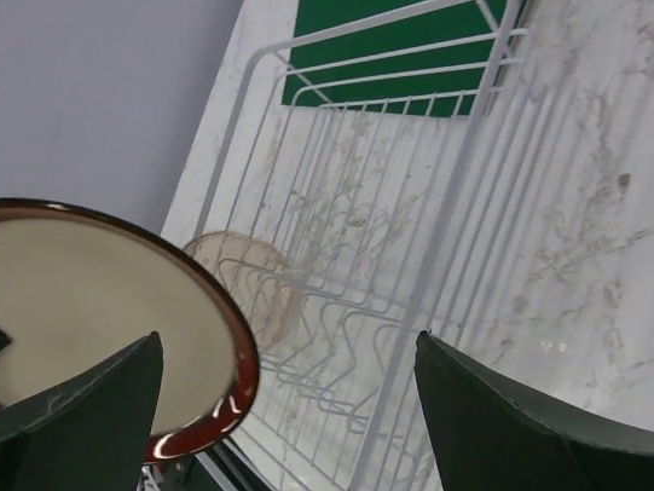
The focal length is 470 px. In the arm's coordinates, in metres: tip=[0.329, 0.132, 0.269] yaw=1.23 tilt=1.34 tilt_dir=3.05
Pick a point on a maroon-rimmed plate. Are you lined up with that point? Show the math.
Maroon-rimmed plate: at (69, 278)
Going straight down, the gripper lands at: (570, 404)
Gap right in the picture ≈ -0.140 m
Gap up in the picture ≈ 0.056 m
Picture right, in the arm's axes = (cos(yaw), sin(yaw)) = (cos(1.23), sin(1.23)) = (0.334, 0.942)
Picture up, in the arm's axes = (-sin(yaw), cos(yaw)) = (-0.942, 0.334)
Move = gap right × picture right + gap up × picture up = -0.140 × (0.334, 0.942) + 0.056 × (-0.942, 0.334) = (-0.100, -0.113) m
Target = tip + move = (0.329, 0.132) + (-0.100, -0.113) = (0.229, 0.019) m
Length of the move = √((-0.100)² + (-0.113)²) = 0.151 m
Lined up (within 0.02 m)? 0.151 ≥ 0.02, so no
